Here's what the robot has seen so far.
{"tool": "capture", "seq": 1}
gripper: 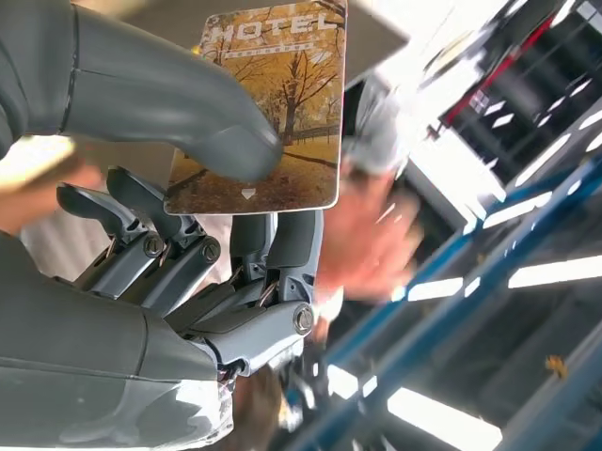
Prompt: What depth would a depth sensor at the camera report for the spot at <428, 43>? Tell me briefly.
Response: The depth is 0.589 m.

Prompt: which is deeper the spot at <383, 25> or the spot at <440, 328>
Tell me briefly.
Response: My answer is the spot at <440, 328>.

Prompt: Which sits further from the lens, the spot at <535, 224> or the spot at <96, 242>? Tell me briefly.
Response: The spot at <535, 224> lies farther out.

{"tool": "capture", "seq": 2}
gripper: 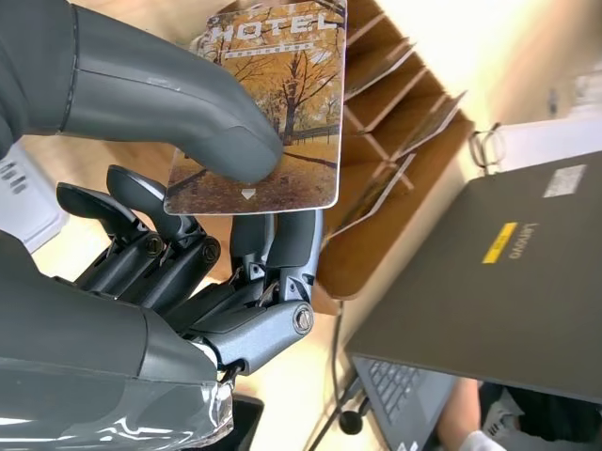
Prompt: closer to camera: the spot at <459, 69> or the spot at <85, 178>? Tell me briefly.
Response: The spot at <85, 178> is nearer.

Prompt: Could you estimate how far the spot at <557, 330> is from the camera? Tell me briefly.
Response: Depth: 0.321 m.

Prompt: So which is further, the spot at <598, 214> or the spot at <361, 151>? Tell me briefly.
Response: the spot at <598, 214>

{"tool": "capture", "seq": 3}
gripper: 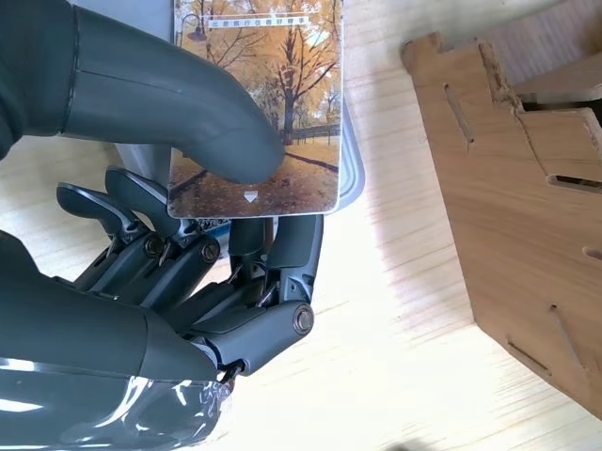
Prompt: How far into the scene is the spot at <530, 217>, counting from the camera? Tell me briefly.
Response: About 0.162 m from the camera.

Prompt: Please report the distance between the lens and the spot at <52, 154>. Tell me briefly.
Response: About 0.191 m.

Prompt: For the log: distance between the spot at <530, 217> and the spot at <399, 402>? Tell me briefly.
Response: About 0.145 m.

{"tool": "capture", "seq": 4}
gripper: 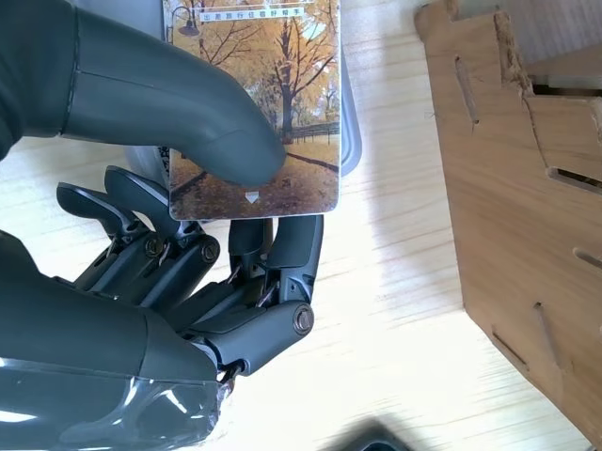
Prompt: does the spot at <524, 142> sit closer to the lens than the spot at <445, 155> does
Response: yes

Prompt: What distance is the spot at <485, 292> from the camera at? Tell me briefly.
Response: 0.208 m or so.

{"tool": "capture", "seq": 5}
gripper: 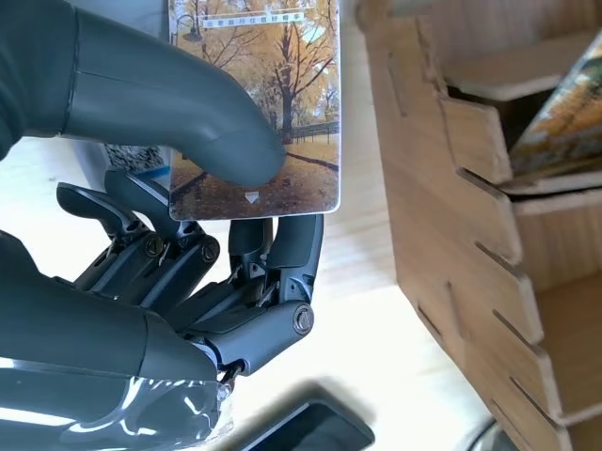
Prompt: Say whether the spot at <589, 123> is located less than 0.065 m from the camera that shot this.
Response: no

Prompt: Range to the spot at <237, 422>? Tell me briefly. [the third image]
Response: 0.230 m.

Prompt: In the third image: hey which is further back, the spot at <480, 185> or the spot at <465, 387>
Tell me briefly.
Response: My answer is the spot at <465, 387>.

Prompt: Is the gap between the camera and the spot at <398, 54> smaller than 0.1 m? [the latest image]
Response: no

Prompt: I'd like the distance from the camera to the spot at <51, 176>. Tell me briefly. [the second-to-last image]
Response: Close to 0.197 m.

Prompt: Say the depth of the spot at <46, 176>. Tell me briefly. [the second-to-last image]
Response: Maybe 0.196 m.

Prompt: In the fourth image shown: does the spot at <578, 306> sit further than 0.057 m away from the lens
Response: yes

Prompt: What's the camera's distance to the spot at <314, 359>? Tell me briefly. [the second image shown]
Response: It's 0.421 m away.

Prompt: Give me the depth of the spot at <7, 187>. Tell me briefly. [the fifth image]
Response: Around 0.201 m.

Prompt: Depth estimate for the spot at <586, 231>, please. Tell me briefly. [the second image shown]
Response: Around 0.398 m.

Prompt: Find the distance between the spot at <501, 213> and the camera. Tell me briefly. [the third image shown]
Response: Roughly 0.179 m from the viewpoint.

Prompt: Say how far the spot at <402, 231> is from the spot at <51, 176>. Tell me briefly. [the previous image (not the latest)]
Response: They're about 0.185 m apart.

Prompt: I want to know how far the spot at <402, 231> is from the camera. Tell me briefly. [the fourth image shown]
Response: Roughly 0.222 m.

